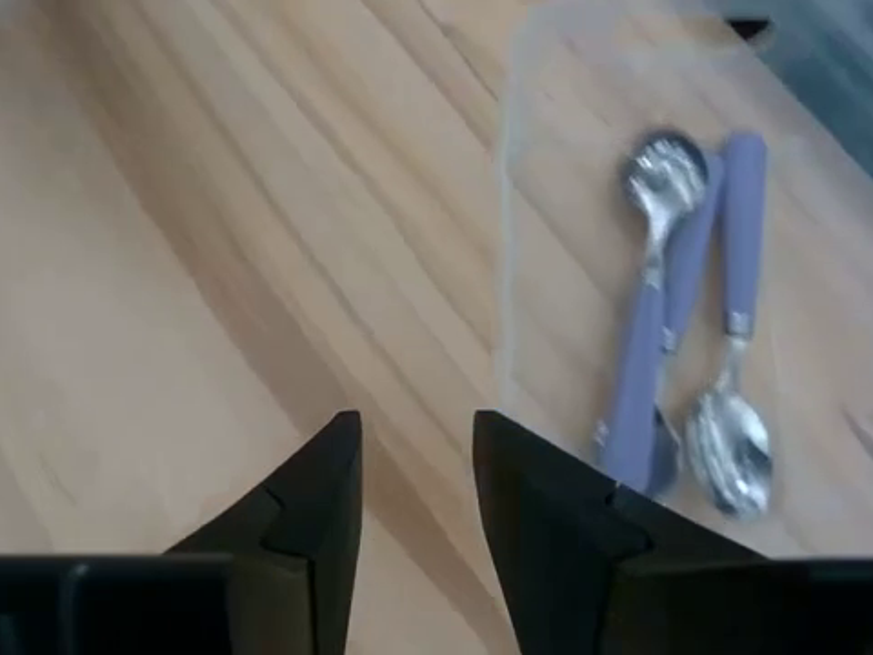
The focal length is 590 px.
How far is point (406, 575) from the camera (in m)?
0.246
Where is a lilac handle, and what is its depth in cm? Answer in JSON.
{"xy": [744, 151], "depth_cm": 27.1}
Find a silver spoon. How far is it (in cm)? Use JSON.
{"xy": [728, 439], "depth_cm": 24.9}
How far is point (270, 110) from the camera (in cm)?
28.6
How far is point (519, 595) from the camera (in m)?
0.085
